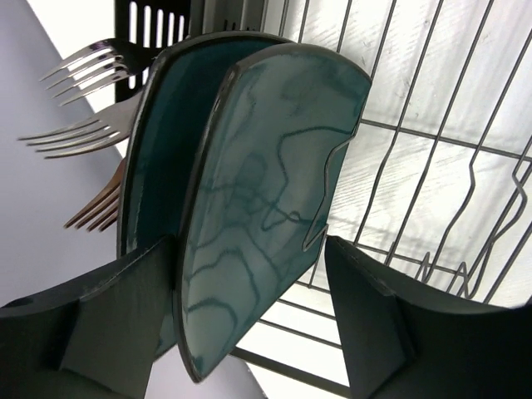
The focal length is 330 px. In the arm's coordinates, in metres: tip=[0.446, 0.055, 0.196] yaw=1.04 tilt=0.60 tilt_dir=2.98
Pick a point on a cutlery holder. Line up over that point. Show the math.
Cutlery holder: at (159, 21)
Spot straight below the gripper: (262, 223)
Gap right in the image ~ -0.078 m
Gap up in the image ~ 0.107 m
Image right, in the arm's axes = (cos(yaw), sin(yaw)) = (cos(1.04), sin(1.04)) = (0.506, 0.862)
Image up, in the arm's axes = (-sin(yaw), cos(yaw)) = (-0.862, 0.506)
Move = gap right * image right + gap up * image up = -0.078 * (0.506, 0.862) + 0.107 * (-0.862, 0.506) = (-0.132, -0.013) m
Goal = tip + move = (0.446, 0.055) + (-0.132, -0.013) = (0.314, 0.042) m
Distance to move = sqrt((-0.132)**2 + (-0.013)**2) = 0.133 m
Lined up to begin with (within 0.02 m)? 0.133 >= 0.02, so no
